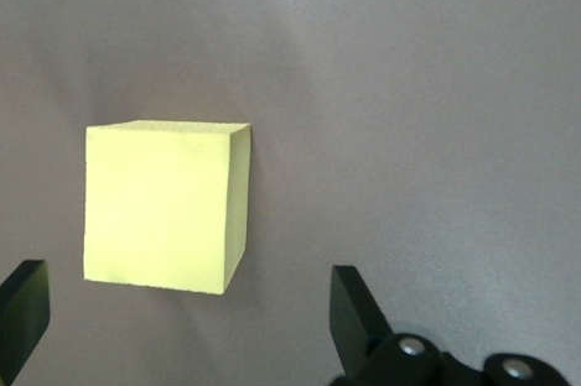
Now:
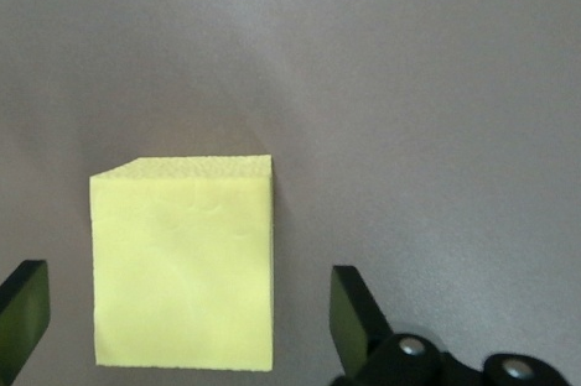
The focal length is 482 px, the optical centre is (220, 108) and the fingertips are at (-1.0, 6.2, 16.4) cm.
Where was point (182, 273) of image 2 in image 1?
[155, 209]
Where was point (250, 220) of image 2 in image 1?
[212, 169]
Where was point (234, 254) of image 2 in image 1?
[197, 196]
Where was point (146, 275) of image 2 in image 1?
[127, 209]
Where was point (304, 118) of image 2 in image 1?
[281, 93]
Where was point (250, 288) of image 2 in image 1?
[209, 226]
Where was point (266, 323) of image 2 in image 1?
[221, 255]
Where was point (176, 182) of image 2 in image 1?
[154, 134]
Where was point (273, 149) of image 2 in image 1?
[252, 119]
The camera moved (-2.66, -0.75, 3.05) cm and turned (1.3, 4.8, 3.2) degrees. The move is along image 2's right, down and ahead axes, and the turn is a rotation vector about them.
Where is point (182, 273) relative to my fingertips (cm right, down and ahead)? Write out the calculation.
In image 1: (155, 209)
Lens distortion: small
Corrected for the turn = (155, 209) rotated by (-1.3, -4.8, -3.2) degrees = (119, 227)
Disparity in x = 119 − 182 = -63 px
Pixels from centre = 119 − 220 = -101 px
Depth = (focal length × move right − pixels from centre × move ahead) / disparity = (482 × (-2.66) − (-101) × 3.05) / (-63) = (-1282.12 − (-308.05)) / (-63) = -974.07 / (-63) = 15.5 cm
Right of the camera = (x − centre x) × depth / focal length = (182 − 220) × 15.5 / 482 = -1.2 cm
Down from the camera = (y − centre y) × depth / focal length = (273 − 108) × 15.5 / 482 = 5.3 cm
Offset = (right, down, depth) − fingertips = (-1.2, 5.3, 15.5) − (-1.0, 6.2, 16.4) = (-0.2, -0.9, -0.9) cm
If I closed now, would that point be between the fingertips? maybe
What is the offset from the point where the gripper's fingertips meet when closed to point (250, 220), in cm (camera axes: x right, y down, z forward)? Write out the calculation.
In image 1: (212, 169)
Lens distortion: small
Corrected for the turn = (212, 169) rotated by (-1.3, -4.8, -3.2) degrees = (175, 182)
Disparity in x = 175 − 250 = -75 px
Pixels from centre = 175 − 220 = -45 px
Depth = (focal length × move right − pixels from centre × move ahead) / disparity = (482 × (-2.66) − (-45) × 3.05) / (-75) = (-1282.12 − (-137.25)) / (-75) = -1144.87 / (-75) = 15.3 cm
Right of the camera = (x − centre x) × depth / focal length = (250 − 220) × 15.3 / 482 = 1.0 cm
Down from the camera = (y − centre y) × depth / focal length = (220 − 108) × 15.3 / 482 = 3.6 cm
Offset = (right, down, depth) − fingertips = (1.0, 3.6, 15.3) − (-1.0, 6.2, 16.4) = (2.0, -2.6, -1.1) cm
If I closed now, would that point be between the fingertips? no
